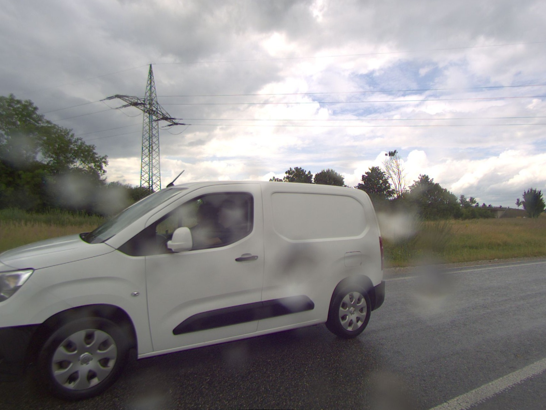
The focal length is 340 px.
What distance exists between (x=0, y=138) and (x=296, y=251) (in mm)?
46040

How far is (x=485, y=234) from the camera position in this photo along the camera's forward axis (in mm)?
17792

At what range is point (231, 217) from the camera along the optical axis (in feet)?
10.7

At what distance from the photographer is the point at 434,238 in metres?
14.5

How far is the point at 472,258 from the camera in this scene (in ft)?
37.1

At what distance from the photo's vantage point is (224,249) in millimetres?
3195

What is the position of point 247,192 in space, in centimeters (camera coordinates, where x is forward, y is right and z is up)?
(361, -28, 13)

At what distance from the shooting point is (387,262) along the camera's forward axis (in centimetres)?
424

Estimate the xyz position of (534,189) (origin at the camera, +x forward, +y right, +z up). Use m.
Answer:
(56.91, 43.76, 2.42)

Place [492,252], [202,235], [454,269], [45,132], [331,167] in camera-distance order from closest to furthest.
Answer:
1. [202,235]
2. [454,269]
3. [492,252]
4. [45,132]
5. [331,167]

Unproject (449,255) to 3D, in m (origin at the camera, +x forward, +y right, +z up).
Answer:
(11.99, 6.27, -1.72)

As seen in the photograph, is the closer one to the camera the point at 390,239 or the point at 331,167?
the point at 390,239

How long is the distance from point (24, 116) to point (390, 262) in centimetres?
4666

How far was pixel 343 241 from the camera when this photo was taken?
389 centimetres

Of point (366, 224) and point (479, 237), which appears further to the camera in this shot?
point (479, 237)

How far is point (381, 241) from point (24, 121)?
42.5 m

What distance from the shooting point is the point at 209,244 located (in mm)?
3097

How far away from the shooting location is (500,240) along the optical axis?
17.0 metres

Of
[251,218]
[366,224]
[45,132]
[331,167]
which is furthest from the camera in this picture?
[331,167]

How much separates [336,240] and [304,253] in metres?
0.47

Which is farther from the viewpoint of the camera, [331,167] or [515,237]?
[331,167]

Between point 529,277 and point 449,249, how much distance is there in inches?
260

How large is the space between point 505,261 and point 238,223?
1043 centimetres
